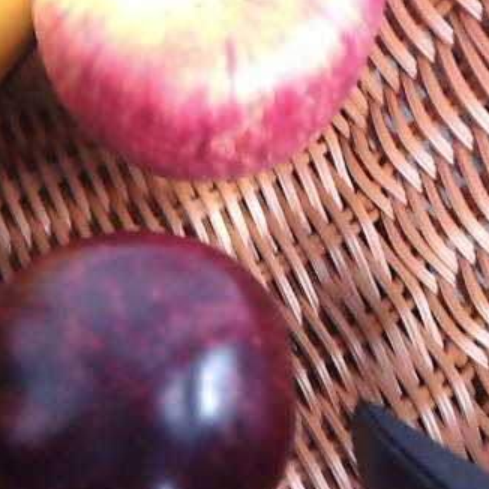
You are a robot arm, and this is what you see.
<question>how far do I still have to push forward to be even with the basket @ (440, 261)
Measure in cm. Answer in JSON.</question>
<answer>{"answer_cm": 4.6}</answer>
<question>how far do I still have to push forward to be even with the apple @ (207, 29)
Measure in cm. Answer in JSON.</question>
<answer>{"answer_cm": 1.6}</answer>
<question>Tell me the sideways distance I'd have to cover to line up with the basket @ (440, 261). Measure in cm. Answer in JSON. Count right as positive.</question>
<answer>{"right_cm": 6.7}</answer>
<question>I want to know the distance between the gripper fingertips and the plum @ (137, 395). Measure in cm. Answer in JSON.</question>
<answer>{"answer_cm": 2.6}</answer>
